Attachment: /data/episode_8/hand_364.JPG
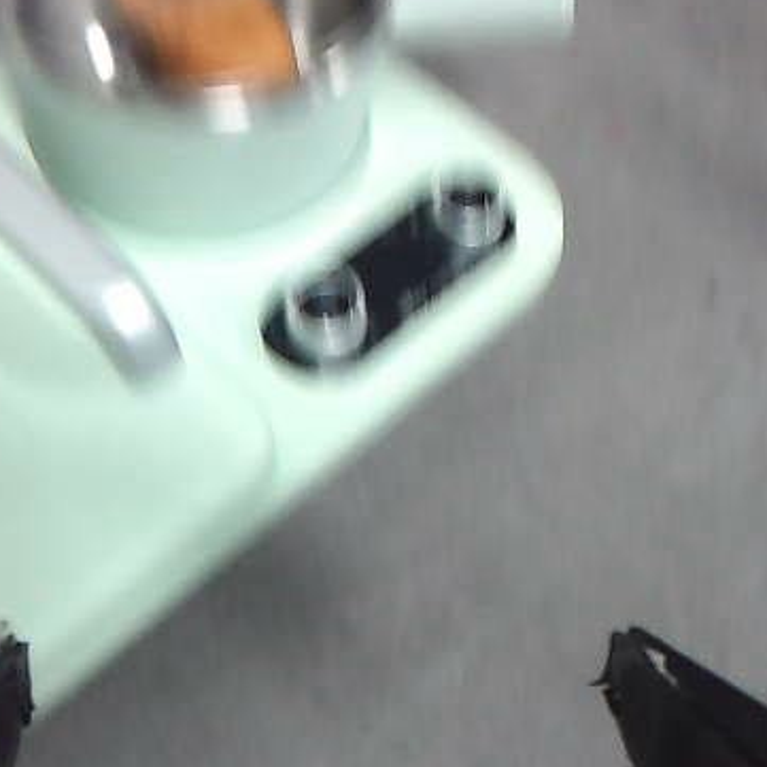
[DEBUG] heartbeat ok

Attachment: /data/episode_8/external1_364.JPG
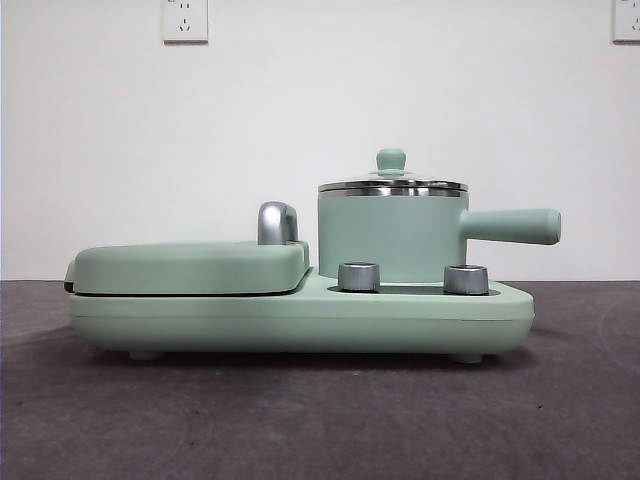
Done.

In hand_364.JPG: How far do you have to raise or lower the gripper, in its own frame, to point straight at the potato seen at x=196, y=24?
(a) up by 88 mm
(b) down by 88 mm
(a) up by 88 mm
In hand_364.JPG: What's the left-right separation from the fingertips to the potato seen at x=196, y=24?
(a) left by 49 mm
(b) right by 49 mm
(a) left by 49 mm
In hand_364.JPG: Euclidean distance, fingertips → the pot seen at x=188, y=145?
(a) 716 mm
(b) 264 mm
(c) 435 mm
(b) 264 mm
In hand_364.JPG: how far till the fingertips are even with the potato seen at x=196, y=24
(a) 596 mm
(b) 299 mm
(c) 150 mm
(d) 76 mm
(b) 299 mm
